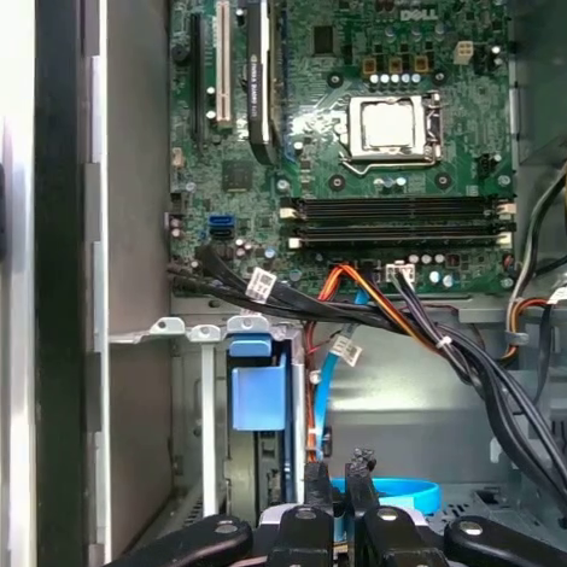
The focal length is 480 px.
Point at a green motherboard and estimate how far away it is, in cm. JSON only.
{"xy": [342, 126], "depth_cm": 34.0}
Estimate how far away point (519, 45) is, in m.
0.341
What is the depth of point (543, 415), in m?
0.272
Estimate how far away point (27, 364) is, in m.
0.360
